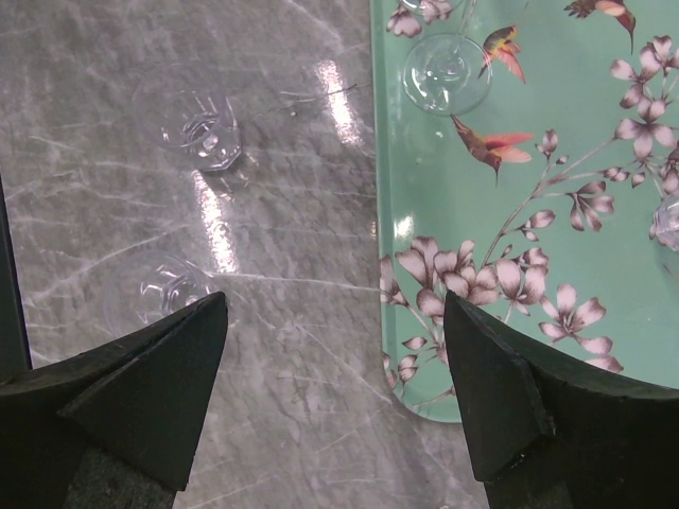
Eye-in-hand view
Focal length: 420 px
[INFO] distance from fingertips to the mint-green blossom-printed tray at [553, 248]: 241 mm.
